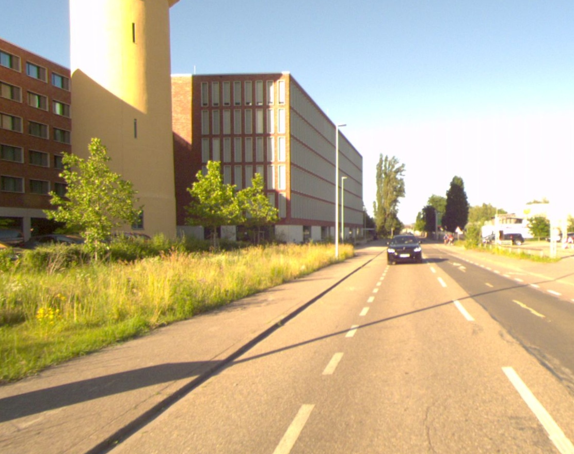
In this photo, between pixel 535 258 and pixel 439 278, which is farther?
pixel 535 258

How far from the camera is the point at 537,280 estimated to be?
15.1 m

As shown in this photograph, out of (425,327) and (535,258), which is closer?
(425,327)

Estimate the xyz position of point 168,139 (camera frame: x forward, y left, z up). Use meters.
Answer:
(51.38, 10.83, 8.58)

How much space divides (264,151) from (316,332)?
172 ft

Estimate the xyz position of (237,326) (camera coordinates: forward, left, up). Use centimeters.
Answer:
(929, 81, -187)

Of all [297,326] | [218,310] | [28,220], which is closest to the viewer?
[297,326]

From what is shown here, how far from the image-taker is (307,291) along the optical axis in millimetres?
14770

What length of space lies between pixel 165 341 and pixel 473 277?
11.8m

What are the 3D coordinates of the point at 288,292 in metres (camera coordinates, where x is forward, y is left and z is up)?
(14.55, -0.20, -1.99)

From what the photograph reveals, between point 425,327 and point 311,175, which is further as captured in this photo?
point 311,175

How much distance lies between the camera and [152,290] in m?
11.0

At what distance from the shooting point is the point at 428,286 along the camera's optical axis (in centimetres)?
1391

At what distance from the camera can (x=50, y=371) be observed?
257 inches

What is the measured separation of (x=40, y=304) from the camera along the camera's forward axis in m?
10.1

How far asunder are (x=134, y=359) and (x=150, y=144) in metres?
44.6

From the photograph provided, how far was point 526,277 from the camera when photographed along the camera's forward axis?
53.4ft

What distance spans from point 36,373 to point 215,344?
2352 millimetres

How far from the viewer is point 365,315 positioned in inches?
394

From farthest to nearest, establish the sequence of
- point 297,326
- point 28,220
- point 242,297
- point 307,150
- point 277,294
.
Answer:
1. point 307,150
2. point 28,220
3. point 277,294
4. point 242,297
5. point 297,326

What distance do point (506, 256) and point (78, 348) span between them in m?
27.6

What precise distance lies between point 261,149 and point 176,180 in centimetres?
1120

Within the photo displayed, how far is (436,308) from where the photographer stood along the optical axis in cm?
977
